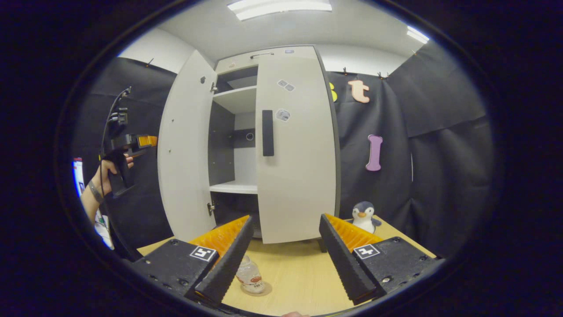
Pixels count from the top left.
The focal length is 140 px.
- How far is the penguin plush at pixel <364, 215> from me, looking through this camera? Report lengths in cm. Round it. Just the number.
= 53
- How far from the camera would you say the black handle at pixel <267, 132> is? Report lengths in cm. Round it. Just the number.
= 40
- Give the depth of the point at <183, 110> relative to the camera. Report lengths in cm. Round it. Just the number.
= 35
